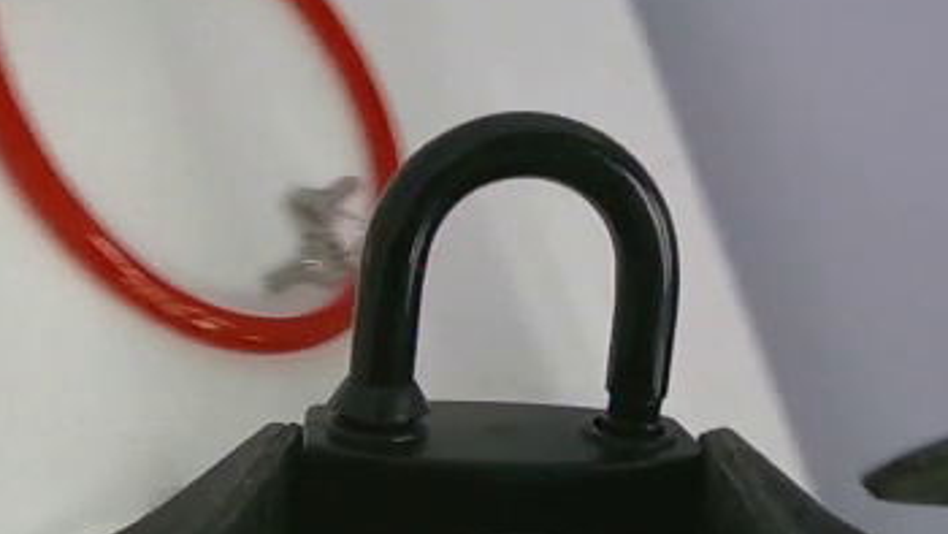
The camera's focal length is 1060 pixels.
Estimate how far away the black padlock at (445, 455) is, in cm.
13.3
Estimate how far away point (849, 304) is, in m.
0.675
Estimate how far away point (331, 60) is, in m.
0.429
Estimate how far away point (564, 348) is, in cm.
49.7
